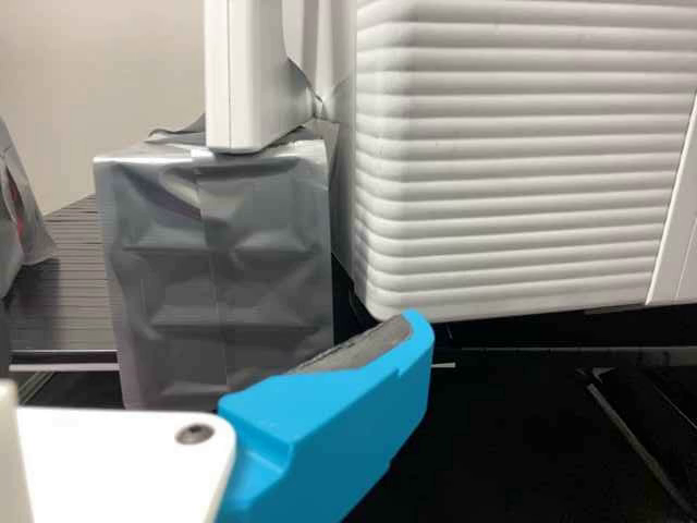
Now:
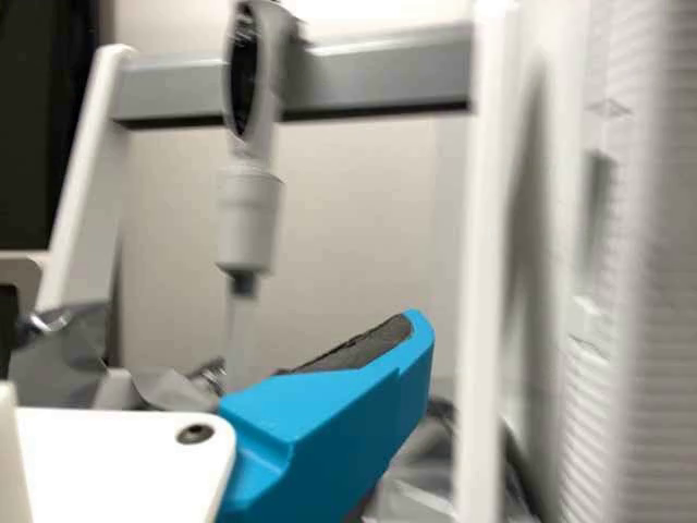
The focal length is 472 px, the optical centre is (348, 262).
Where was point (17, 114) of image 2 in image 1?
out of view
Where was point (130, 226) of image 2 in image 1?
out of view
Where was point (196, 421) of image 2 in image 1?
on the gripper
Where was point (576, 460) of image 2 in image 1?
[358, 61]
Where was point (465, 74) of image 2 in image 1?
out of view
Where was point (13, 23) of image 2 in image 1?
out of view
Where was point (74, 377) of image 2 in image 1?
out of view
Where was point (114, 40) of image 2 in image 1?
out of view
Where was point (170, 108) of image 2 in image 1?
out of view
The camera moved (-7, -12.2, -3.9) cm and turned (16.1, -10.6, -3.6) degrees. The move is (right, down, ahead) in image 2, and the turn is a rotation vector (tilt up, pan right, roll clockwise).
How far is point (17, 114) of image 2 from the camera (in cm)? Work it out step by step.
In image 1: out of view, so can't triangulate
Estimated depth ≈ 105.2 cm
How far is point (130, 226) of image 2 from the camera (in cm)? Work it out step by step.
In image 1: out of view, so can't triangulate
Estimated depth ≈ 107.8 cm
